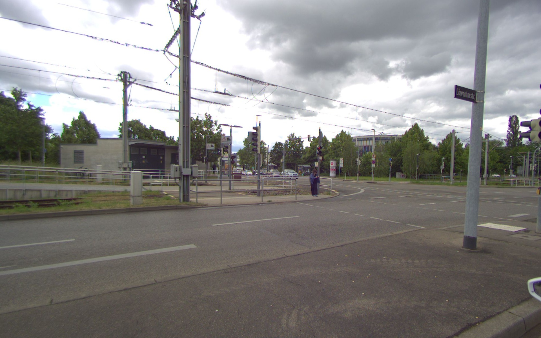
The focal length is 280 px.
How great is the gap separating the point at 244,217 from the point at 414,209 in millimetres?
6443

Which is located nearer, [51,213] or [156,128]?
[51,213]

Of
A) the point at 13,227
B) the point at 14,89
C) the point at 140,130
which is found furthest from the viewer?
the point at 140,130

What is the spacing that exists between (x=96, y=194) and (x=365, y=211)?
12148 mm

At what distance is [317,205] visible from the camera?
11.3 m

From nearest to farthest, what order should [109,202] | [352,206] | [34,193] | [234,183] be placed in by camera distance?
[109,202] < [352,206] < [34,193] < [234,183]

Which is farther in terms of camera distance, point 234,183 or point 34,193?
point 234,183

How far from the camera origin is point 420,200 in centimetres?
1431

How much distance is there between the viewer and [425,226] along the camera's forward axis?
24.8ft

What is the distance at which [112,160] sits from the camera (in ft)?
88.8

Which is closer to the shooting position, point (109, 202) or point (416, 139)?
point (109, 202)

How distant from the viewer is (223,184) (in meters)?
21.5

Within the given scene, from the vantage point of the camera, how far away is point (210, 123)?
34409mm

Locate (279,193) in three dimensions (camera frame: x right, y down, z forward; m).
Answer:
(0.42, 1.23, 15.97)

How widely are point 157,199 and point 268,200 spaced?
15.3 feet

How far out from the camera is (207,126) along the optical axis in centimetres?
3188

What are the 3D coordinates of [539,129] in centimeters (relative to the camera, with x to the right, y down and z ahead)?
(659, -97, 684)

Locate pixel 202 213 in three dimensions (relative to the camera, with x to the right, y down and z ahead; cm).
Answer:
(-220, 128, 874)

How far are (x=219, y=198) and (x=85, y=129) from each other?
38.7 metres

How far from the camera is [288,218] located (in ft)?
27.2

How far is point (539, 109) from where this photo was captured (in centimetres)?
677

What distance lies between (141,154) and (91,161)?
4793mm

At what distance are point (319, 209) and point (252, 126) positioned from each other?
6663 mm
